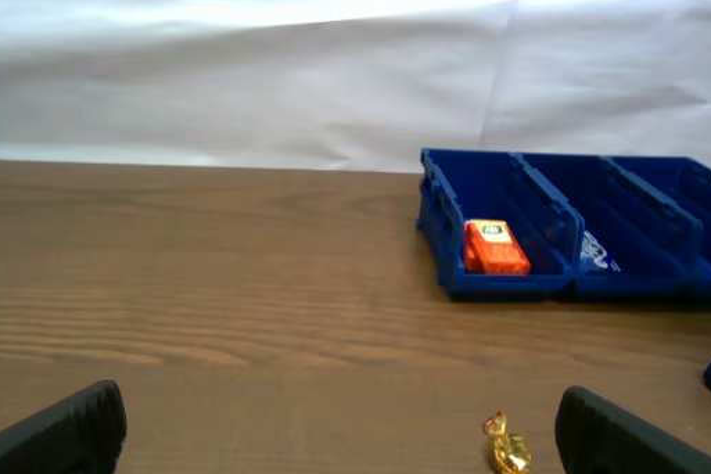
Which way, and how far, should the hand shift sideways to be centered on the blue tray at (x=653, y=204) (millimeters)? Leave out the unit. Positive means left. -269
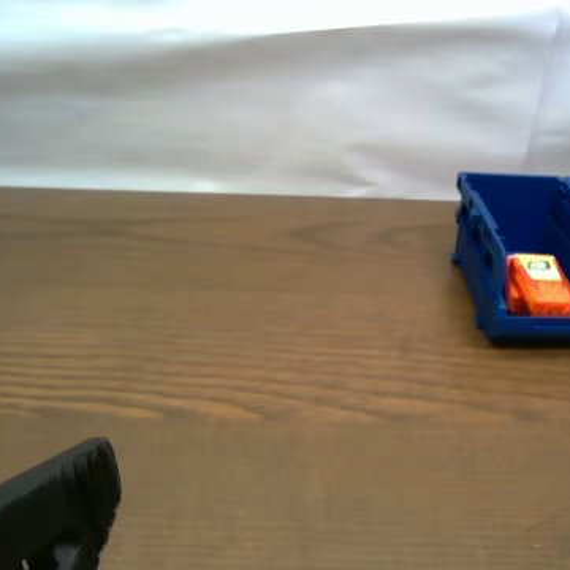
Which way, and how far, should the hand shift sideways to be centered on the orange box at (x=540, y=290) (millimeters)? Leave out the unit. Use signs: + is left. -118
